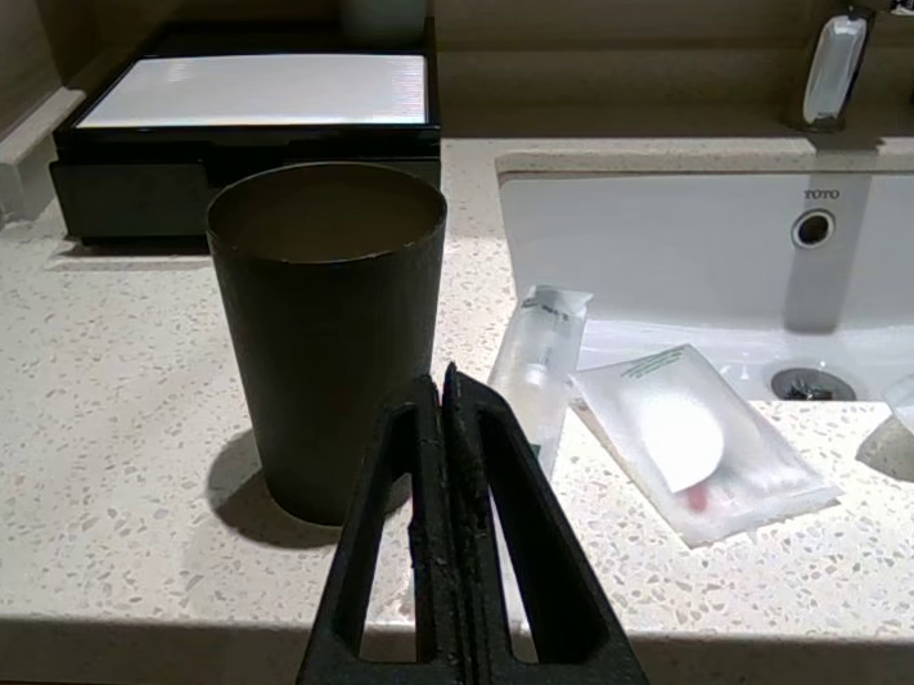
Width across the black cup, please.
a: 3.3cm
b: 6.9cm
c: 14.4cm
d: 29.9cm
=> b: 6.9cm
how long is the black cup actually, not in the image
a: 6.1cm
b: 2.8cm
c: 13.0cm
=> c: 13.0cm
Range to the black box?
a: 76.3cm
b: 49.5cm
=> b: 49.5cm
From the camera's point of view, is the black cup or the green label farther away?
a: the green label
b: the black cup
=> a: the green label
